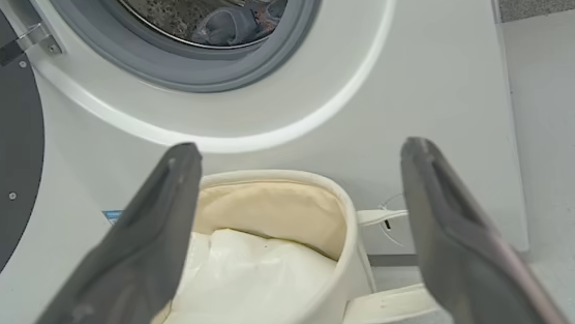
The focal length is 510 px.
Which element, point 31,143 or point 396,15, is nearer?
point 396,15

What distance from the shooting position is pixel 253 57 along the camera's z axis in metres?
0.56

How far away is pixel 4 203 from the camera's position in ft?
1.92

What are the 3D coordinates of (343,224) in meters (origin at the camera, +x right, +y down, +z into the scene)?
(0.063, 0.068, 0.591)

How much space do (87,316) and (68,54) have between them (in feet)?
2.07

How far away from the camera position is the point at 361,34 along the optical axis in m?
0.51

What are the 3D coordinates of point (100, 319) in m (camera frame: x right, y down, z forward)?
(-0.026, 0.021, 0.075)

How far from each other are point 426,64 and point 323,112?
13.7 cm

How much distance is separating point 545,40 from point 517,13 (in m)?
0.12

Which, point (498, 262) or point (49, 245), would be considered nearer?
point (498, 262)

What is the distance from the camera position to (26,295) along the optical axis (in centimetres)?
94.1

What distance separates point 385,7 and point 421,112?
12.0 centimetres

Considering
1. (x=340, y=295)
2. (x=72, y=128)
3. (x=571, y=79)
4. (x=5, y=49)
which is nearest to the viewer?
(x=340, y=295)

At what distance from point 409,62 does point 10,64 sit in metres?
0.45

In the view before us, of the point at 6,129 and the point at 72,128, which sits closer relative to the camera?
the point at 6,129

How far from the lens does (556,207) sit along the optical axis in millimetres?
698

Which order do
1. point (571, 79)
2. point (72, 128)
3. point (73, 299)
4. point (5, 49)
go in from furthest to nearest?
1. point (571, 79)
2. point (72, 128)
3. point (5, 49)
4. point (73, 299)

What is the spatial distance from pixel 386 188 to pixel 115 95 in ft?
1.19

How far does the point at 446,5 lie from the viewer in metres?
0.44

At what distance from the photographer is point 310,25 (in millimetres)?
517

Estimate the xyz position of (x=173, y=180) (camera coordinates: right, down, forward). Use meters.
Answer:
(-0.021, 0.003, 0.096)

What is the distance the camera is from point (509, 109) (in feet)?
1.66

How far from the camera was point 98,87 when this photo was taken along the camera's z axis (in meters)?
0.66
